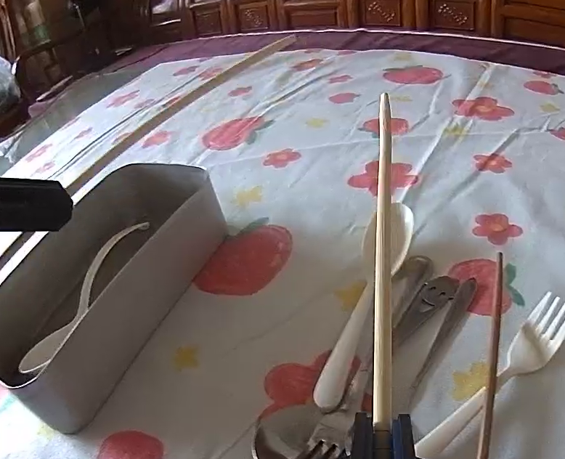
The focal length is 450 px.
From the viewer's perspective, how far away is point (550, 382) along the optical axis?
0.19 m

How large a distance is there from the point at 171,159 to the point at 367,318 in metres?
0.33

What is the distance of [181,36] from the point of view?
171.9cm

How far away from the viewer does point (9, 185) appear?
0.516 ft

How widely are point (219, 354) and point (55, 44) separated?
1923mm

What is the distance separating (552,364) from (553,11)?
44.93 inches

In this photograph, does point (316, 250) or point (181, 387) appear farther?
point (316, 250)

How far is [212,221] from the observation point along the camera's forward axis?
33.1cm

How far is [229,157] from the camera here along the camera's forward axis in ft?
1.52

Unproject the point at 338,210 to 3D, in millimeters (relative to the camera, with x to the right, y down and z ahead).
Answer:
(43, -15, 349)

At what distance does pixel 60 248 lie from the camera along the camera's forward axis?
1.128 feet

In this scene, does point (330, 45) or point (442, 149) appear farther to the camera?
point (330, 45)

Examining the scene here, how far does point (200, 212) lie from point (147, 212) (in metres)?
0.11

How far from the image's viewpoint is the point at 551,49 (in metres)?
0.93

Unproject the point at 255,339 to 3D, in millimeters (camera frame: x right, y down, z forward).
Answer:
(-17, 66, 265)

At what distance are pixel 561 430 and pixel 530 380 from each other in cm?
3.3

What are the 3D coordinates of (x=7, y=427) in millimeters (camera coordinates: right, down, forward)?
(-209, 125, 258)

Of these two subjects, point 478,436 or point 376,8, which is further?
point 376,8

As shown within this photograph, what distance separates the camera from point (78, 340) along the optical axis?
233mm

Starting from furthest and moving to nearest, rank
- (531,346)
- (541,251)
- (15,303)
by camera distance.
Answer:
(15,303), (541,251), (531,346)

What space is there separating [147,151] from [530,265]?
44.9 cm

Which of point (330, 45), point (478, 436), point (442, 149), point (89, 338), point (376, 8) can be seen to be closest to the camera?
point (478, 436)

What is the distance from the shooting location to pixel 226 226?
352 millimetres
